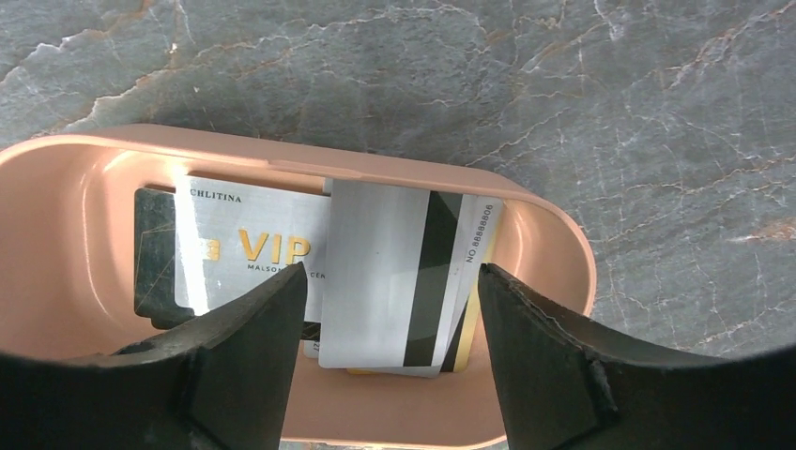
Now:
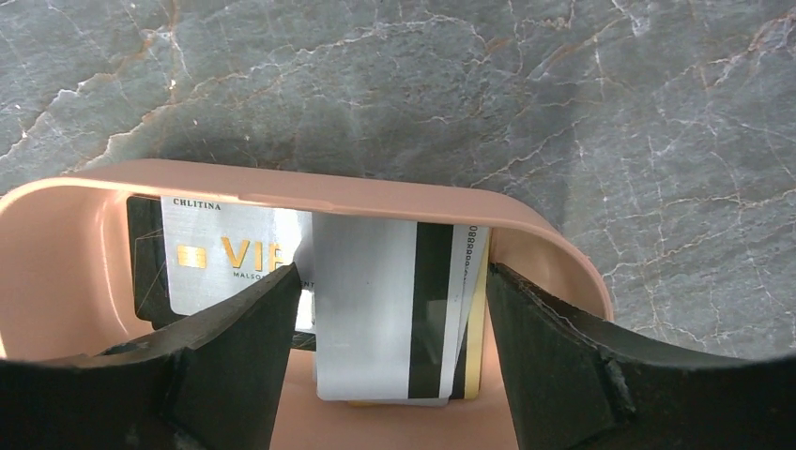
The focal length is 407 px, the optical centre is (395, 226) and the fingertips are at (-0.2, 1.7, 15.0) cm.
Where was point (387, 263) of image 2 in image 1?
[397, 235]
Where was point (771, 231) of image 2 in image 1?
[703, 213]
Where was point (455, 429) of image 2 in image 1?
[444, 400]
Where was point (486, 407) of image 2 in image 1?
[473, 377]
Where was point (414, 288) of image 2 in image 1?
[420, 260]
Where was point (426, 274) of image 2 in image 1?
[433, 247]
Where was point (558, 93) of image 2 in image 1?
[546, 85]
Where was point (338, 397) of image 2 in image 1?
[338, 365]
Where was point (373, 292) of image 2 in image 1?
[381, 262]
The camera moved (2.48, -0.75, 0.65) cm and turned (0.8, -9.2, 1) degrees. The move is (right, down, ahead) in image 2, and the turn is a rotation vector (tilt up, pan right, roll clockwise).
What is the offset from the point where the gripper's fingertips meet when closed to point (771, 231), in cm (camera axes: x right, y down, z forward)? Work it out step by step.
In image 1: (703, 213)
Lens distortion: small
Without the rotation = (703, 213) rotated by (-0.8, 9.2, -1) degrees = (821, 210)
Disparity in x = 821 - 771 = 50 px
Pixels from centre = 821 - 395 = 426 px
Depth = (focal length · move right - pixels from centre · move ahead) / disparity = (407 · 2.48 - 426 · 0.65) / 50 = (1009.36 - 276.9) / 50 = 732.46 / 50 = 14.6 cm
Right of the camera = (x - centre x) · depth / focal length = (771 - 395) · 14.6 / 407 = 13.5 cm
Down from the camera = (y - centre y) · depth / focal length = (231 - 226) · 14.6 / 407 = 0.2 cm
From the fingertips = (right, down, depth) - fingertips = (13.5, 0.2, 14.6) - (-0.2, 1.7, 15.0) = (13.7, -1.5, -0.4) cm
If I closed now, would that point be between the fingertips? no
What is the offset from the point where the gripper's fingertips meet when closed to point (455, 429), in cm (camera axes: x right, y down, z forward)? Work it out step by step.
In image 1: (444, 400)
Lens distortion: small
Without the rotation = (444, 400) rotated by (-0.8, 9.2, -1) degrees = (516, 411)
Disparity in x = 516 - 455 = 61 px
Pixels from centre = 516 - 395 = 121 px
Depth = (focal length · move right - pixels from centre · move ahead) / disparity = (407 · 2.48 - 121 · 0.65) / 61 = (1009.36 - 78.65) / 61 = 930.71 / 61 = 15.3 cm
Right of the camera = (x - centre x) · depth / focal length = (455 - 395) · 15.3 / 407 = 2.3 cm
Down from the camera = (y - centre y) · depth / focal length = (429 - 226) · 15.3 / 407 = 7.6 cm
From the fingertips = (right, down, depth) - fingertips = (2.3, 7.6, 15.3) - (-0.2, 1.7, 15.0) = (2.5, 5.9, 0.3) cm
If I closed now, would that point be between the fingertips? no
